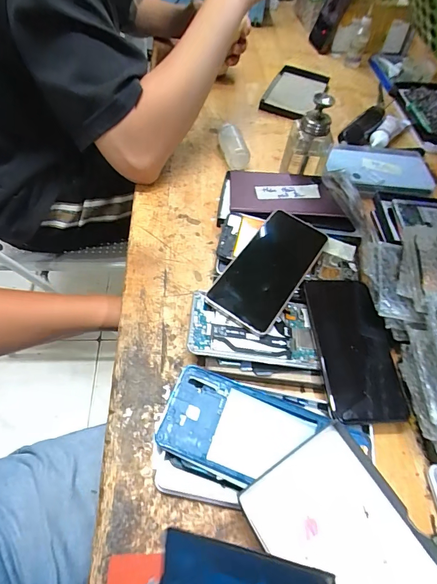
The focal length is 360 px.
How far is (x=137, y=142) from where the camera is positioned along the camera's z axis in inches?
17.89

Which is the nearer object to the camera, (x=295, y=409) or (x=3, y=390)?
(x=295, y=409)

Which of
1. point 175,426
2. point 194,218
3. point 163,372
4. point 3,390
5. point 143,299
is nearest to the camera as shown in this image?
point 175,426

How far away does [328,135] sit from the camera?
46.4 cm

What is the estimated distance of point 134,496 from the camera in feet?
0.96

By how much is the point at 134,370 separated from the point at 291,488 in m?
0.17

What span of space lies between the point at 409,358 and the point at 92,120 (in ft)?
1.46

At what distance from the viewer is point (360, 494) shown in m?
0.28

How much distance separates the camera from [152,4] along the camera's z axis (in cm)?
68.7

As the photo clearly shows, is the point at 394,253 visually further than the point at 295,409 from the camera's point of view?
Yes

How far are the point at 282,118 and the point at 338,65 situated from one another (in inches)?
9.48

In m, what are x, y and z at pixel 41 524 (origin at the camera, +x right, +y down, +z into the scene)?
(-0.202, 0.265, 0.412)

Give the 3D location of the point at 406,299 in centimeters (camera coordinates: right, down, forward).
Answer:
(18.5, 0.8, 35.5)

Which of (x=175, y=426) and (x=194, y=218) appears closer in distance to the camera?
(x=175, y=426)

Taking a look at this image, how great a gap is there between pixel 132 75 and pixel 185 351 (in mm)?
328

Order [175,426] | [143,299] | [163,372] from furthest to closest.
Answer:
[143,299]
[163,372]
[175,426]

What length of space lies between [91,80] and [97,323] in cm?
28.3

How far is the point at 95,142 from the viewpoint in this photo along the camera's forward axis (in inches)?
18.51

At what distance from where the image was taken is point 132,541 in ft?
0.91

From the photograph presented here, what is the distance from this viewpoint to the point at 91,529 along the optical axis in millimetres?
428

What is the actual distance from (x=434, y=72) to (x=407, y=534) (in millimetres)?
729

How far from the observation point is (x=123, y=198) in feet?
2.17

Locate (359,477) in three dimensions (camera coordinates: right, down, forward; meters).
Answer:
(0.113, 0.149, 0.289)
